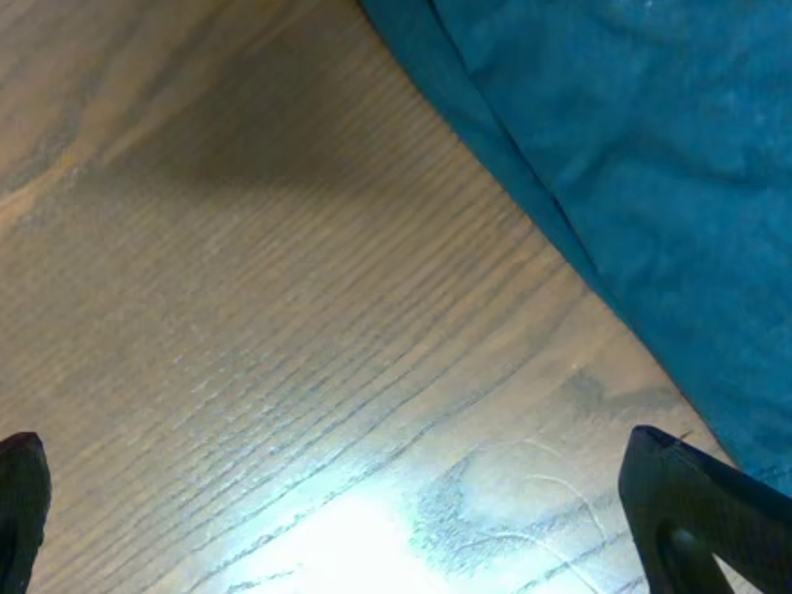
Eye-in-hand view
Query: To center the gripper on the navy garment at x=668, y=81, go left or right?
Result: Right
Query: Is the navy garment at x=668, y=81 beyond where the jaws end up after a 40 centimeters advance along their pointing direction?
Result: Nope
Query: Homework: in the wrist camera image, how far above or below the gripper axis is the navy garment at x=668, y=81?
Result: 4.3 centimeters up
